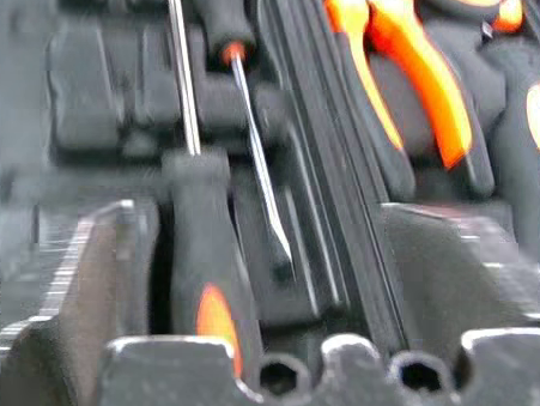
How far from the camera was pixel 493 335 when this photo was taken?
0.063 m

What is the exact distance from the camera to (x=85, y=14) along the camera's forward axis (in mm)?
184

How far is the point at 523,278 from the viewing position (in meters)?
0.071

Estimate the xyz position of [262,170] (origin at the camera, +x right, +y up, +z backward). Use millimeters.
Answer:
(-3, 11, -162)

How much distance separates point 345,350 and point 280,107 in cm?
12.4

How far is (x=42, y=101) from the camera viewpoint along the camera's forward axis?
0.533ft

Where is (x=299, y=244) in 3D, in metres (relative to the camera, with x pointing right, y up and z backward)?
(0.010, -0.013, -0.157)

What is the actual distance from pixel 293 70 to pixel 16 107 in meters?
0.100

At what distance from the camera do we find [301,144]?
16.8cm

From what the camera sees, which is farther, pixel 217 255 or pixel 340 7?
pixel 340 7

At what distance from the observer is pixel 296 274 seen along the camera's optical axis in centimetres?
15.2

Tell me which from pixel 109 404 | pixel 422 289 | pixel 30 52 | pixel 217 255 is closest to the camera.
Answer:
pixel 109 404

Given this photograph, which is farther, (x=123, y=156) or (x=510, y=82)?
(x=510, y=82)

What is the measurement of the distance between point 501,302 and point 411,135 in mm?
130

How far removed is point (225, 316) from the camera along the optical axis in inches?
5.07

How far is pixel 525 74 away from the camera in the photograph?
216 millimetres

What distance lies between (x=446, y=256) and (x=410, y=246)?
1.3 cm

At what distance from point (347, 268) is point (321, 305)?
0.56 inches

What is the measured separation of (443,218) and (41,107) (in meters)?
0.140

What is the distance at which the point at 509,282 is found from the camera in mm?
70

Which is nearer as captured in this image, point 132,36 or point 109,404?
point 109,404

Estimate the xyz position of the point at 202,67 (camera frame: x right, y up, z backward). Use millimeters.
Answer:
(-25, 51, -175)

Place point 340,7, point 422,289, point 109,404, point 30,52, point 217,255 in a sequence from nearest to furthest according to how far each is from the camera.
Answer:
point 109,404, point 422,289, point 217,255, point 30,52, point 340,7
